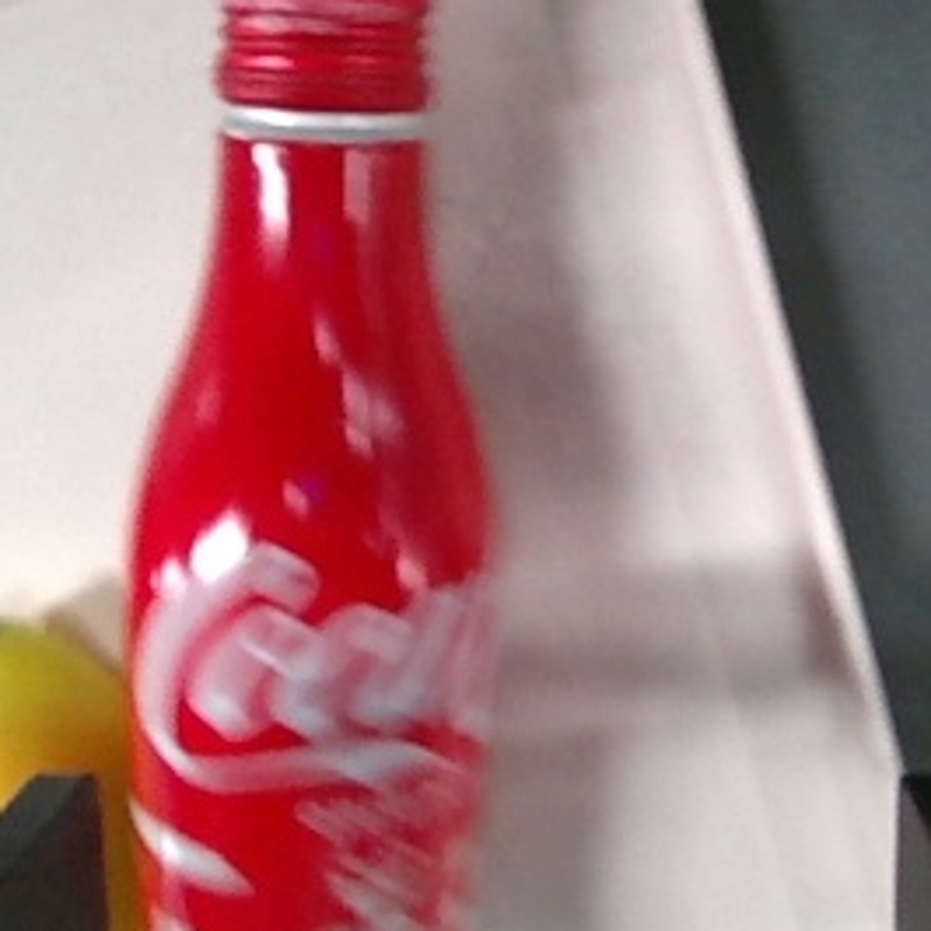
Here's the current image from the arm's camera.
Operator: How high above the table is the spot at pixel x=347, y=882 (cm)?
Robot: around 5.1cm
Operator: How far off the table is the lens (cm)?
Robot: around 20.4cm
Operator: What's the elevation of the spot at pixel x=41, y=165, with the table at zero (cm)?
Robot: around 0.0cm
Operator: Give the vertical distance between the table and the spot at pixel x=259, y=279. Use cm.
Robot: around 4.9cm
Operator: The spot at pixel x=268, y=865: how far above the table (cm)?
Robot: around 5.6cm
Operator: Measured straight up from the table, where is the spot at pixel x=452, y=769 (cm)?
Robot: around 3.7cm
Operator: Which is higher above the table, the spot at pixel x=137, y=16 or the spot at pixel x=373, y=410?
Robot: the spot at pixel x=373, y=410
